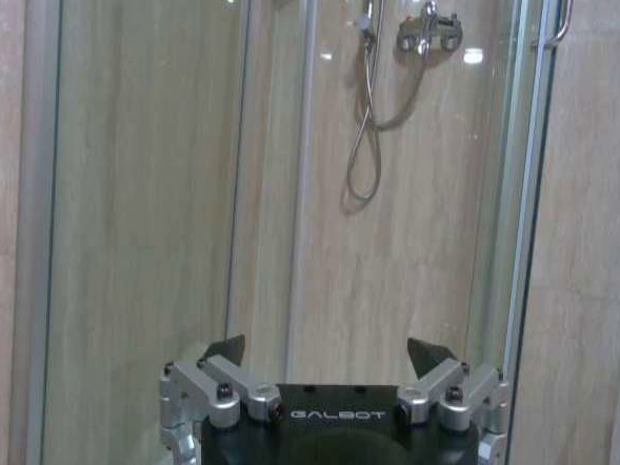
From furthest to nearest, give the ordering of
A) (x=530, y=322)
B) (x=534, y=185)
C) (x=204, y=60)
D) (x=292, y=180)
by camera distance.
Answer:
(x=292, y=180)
(x=530, y=322)
(x=204, y=60)
(x=534, y=185)

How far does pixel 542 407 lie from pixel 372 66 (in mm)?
1033

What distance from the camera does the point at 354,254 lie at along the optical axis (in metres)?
1.279

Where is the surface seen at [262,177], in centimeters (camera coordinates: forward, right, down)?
(138.4, -18.7, -16.6)

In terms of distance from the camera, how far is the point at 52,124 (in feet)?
1.990

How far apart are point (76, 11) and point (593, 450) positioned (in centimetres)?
158.0

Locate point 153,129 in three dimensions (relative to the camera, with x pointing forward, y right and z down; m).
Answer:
(0.826, -0.374, -0.184)

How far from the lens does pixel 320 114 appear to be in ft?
4.344

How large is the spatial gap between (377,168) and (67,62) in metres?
0.935

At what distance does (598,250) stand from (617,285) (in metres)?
0.091

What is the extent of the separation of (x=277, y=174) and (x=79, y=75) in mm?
809

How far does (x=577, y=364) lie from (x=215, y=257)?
1172 mm

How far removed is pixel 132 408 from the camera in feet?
2.689

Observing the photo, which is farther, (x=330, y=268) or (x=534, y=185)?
(x=330, y=268)

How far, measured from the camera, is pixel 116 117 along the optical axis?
70.7cm

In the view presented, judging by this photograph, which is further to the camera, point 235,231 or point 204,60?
point 235,231

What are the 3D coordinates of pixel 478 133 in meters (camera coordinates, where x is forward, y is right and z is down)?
(1.157, 0.568, -0.251)

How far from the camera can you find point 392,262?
48.72 inches

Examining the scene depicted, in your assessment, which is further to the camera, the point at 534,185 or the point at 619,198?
the point at 619,198

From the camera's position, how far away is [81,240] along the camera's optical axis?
0.652 meters

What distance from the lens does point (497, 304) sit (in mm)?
803

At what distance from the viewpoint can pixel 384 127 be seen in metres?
1.249

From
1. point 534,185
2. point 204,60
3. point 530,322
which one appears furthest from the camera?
point 530,322
